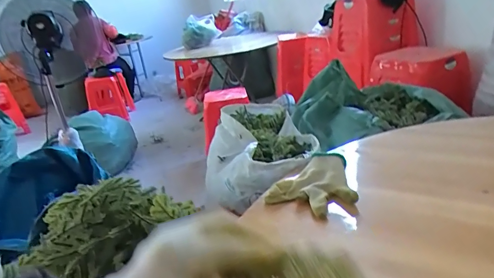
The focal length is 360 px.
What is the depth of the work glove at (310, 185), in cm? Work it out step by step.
Endpoints: (265, 194), (358, 194)
Real size ~ 16.0 cm
Size in the image = 358 - 265 = 93 px
Distance from the camera = focal length * real size / size in the image = 360 * 16.0 / 93 = 61.9 cm
